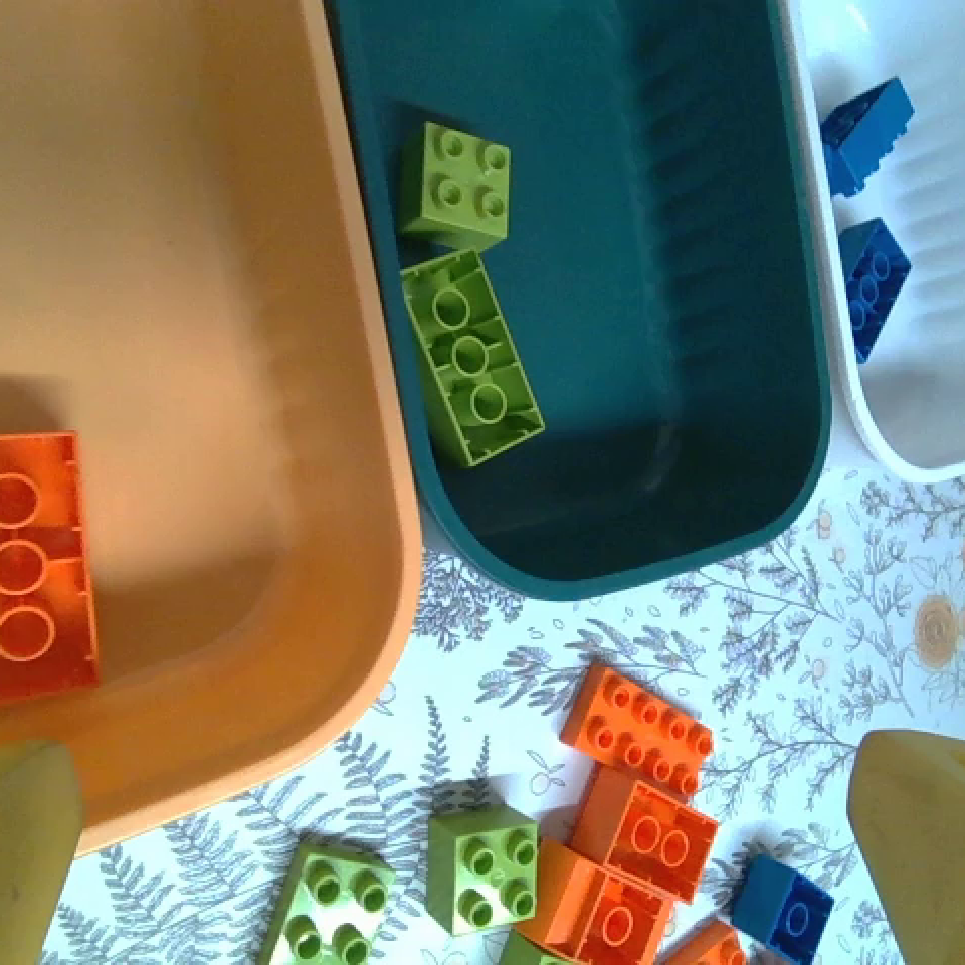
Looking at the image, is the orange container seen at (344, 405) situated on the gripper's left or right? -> left
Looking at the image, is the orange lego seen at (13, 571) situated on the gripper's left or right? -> left
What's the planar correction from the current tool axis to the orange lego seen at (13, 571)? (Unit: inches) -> left by 4.2 in, down by 1.1 in
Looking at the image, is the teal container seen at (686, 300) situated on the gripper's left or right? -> right
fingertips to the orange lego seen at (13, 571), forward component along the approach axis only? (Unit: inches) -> about 3.5 in
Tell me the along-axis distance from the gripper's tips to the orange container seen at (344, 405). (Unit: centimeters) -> about 12.1 cm
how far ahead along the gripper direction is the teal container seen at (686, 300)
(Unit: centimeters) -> about 23.9 cm
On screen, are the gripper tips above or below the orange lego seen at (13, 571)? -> below
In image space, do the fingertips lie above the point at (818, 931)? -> yes
